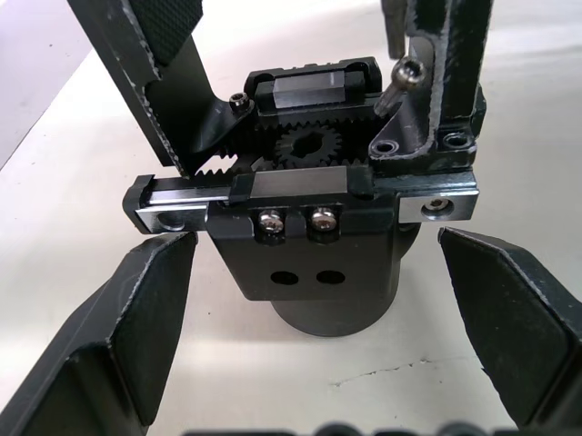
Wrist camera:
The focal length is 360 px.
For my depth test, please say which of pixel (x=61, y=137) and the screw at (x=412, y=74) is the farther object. Pixel (x=61, y=137).
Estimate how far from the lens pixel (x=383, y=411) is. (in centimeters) 9.5 cm.
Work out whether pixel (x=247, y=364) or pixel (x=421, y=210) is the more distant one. Pixel (x=247, y=364).
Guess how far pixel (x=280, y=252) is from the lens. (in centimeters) 7.1 cm.
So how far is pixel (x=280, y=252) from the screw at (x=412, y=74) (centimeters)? 4.2 cm.
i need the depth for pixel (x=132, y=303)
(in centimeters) 6.5 cm.
